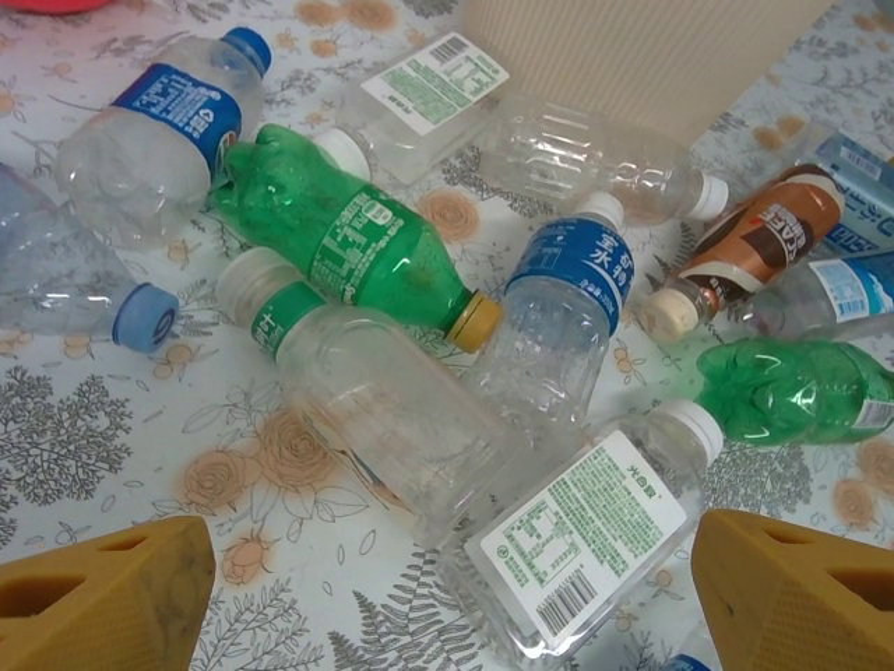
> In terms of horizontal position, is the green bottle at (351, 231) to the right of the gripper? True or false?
False.
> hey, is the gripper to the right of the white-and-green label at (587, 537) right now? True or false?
False.
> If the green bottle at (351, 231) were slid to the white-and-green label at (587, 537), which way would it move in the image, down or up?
down
